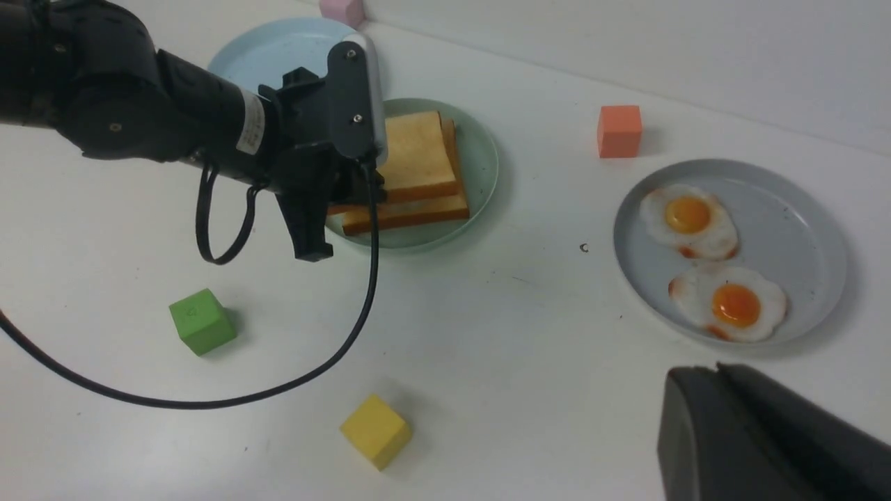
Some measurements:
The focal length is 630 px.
Q: Estimate the yellow cube at (x=376, y=430)'s real width, not how big it looks in the image. Use a full sentence.
A: The width across the yellow cube at (x=376, y=430) works out to 0.045 m.
Q: Please tell me the depth of the green cube at (x=205, y=329) as seen from the camera. Use a full sentence.
A: The depth of the green cube at (x=205, y=329) is 0.509 m.
Q: need distance the yellow cube at (x=376, y=430) to the green cube at (x=205, y=329)
Reply in plain English.
A: Straight-line distance, the yellow cube at (x=376, y=430) to the green cube at (x=205, y=329): 0.168 m.
Q: What's nearer the camera in this picture, the grey plate at (x=793, y=249) or the yellow cube at (x=376, y=430)? Use a full sentence.
A: The nearer to the camera, of the grey plate at (x=793, y=249) and the yellow cube at (x=376, y=430), is the yellow cube.
Q: Could you tell me how far apart the fried egg at (x=728, y=300) and the grey plate at (x=793, y=249) really are? Use a full sentence.
A: Taking depth into account, the fried egg at (x=728, y=300) and the grey plate at (x=793, y=249) are 0.086 m apart.
